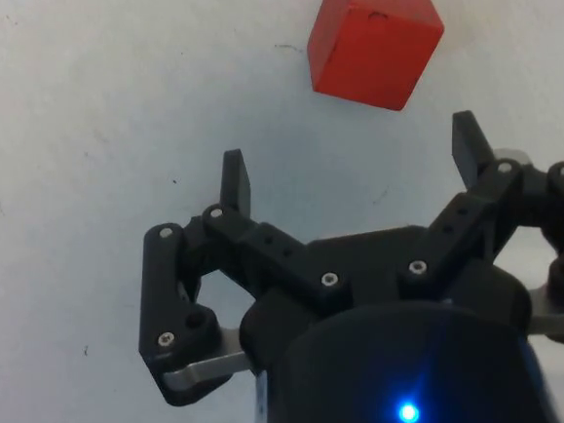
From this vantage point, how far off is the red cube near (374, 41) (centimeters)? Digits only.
28.4
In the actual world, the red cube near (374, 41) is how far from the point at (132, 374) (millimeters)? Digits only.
402
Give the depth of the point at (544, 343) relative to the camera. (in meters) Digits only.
0.556
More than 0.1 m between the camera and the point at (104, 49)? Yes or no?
Yes
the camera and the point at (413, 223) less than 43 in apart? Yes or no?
Yes
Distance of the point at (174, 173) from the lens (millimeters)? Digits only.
396
